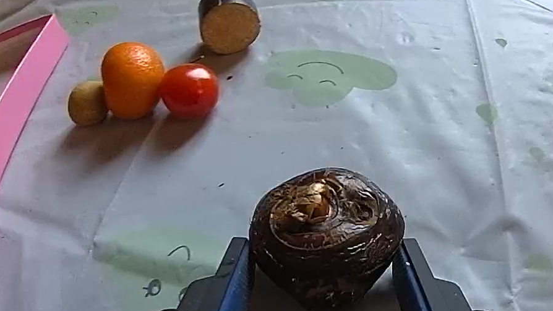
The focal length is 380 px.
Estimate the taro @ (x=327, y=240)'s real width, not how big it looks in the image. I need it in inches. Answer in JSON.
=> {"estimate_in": 1.7}
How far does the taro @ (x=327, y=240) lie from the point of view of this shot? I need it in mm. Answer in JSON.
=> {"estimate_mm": 105}
